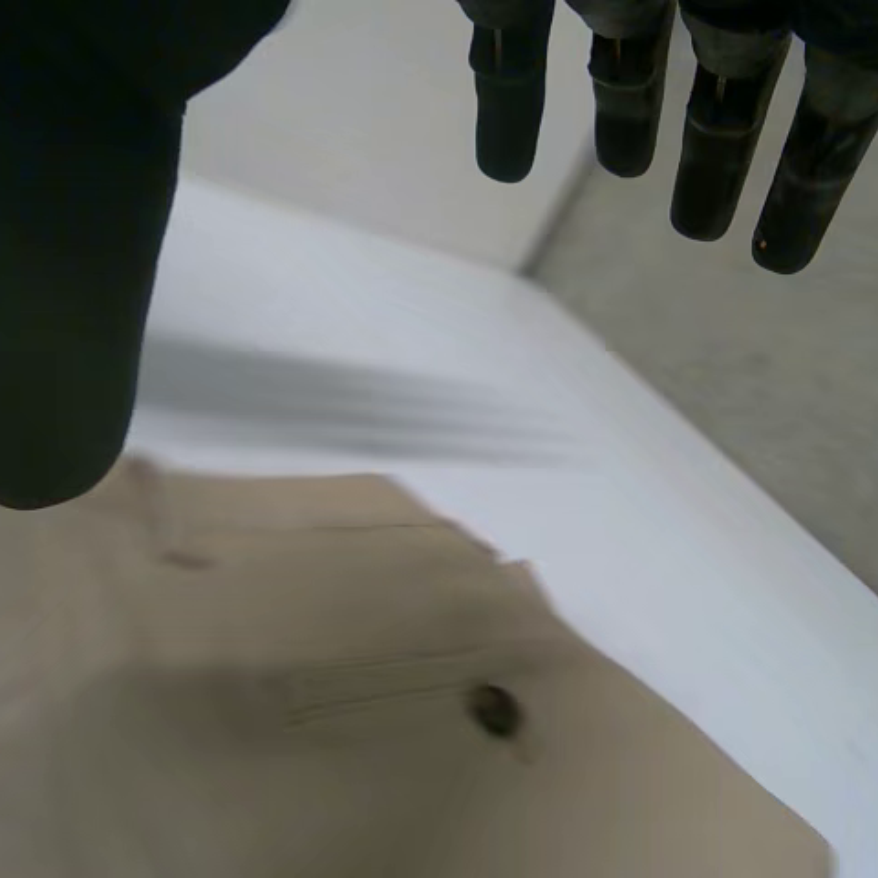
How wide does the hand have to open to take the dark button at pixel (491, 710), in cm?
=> 2.6cm
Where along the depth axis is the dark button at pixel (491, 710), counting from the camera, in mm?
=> 296mm
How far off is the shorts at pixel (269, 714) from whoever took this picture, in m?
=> 0.247m
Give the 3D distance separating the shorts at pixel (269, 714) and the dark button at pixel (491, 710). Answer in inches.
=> 3.7in
